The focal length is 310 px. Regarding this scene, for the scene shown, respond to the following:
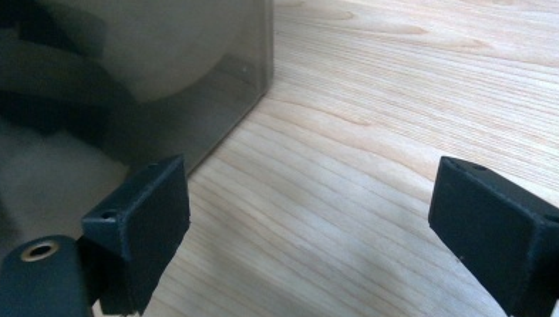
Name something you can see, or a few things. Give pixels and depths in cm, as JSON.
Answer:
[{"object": "box wall", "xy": [121, 74], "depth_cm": 9.1}]

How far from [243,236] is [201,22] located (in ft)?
0.271

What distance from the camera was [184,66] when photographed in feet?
0.329

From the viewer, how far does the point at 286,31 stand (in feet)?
0.707

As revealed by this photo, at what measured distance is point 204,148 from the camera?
148 millimetres

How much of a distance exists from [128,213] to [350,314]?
84 millimetres

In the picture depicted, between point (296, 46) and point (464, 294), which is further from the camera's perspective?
point (296, 46)

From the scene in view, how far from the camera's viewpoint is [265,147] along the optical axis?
15.6 cm

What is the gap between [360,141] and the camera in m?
0.153

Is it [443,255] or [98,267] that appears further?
[443,255]

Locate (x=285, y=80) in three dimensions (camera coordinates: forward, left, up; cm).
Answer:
(18.5, -0.3, 4.7)

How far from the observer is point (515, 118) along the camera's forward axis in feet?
0.504

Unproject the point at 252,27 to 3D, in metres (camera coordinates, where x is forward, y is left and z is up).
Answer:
(0.136, 0.012, 0.058)

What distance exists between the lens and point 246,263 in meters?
0.122

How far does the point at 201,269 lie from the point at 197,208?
28 millimetres

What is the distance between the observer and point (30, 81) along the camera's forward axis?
0.249 ft

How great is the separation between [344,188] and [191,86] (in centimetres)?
7.7

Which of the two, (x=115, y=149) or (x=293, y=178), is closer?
(x=115, y=149)
